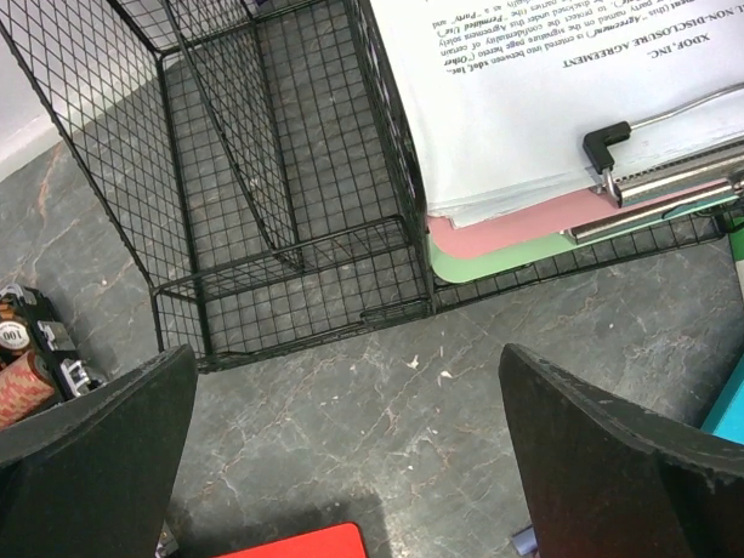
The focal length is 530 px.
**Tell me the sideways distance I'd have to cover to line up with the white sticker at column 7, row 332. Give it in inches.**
It's 11 in to the left.

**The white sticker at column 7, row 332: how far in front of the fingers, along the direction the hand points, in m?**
Around 0.17 m to go.

